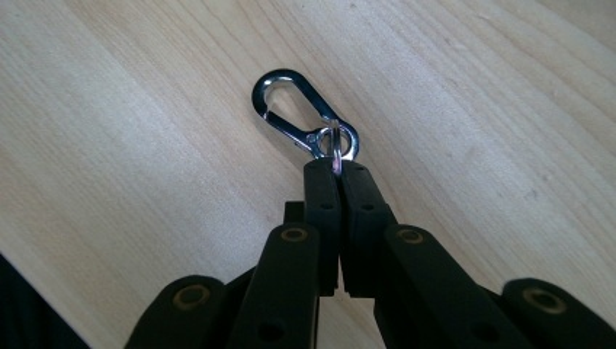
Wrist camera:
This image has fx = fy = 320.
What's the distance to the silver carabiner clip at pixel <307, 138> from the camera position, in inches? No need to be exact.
4

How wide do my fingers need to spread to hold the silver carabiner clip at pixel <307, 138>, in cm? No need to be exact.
2

